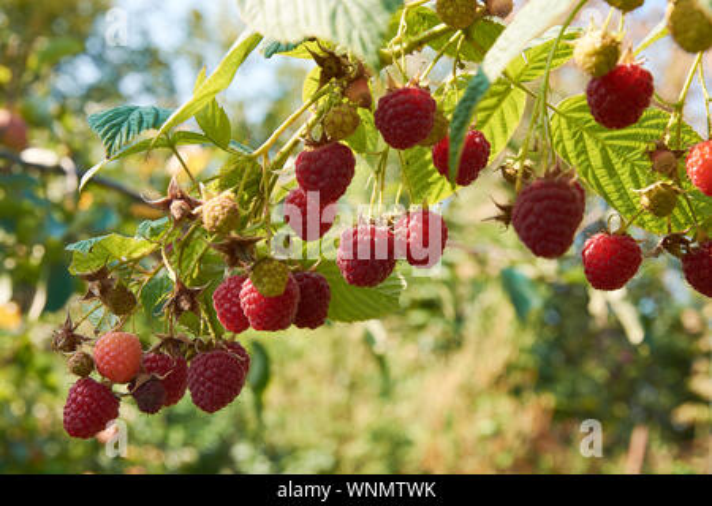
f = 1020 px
Which sits in front relative to the camera, the thin stem at column 290, row 120 or the spot at column 557, row 234?
The spot at column 557, row 234
Please estimate how far the dark purple raspberry at column 549, row 215 lies from the thin stem at column 290, row 120. Measure in mm.
Around 96 mm
Depth reading at the green raspberry leaf at column 622, row 162? Measure in mm.
Around 369 mm
Which is nearer to the camera, would you say: the dark purple raspberry at column 549, row 215 or the spot at column 633, row 165?
The dark purple raspberry at column 549, row 215
The unripe green raspberry at column 597, row 52: less than 600 mm from camera? Answer yes or no.
Yes
Is the spot at column 600, row 162 less than 890 mm out from the lens? Answer yes or no.
Yes
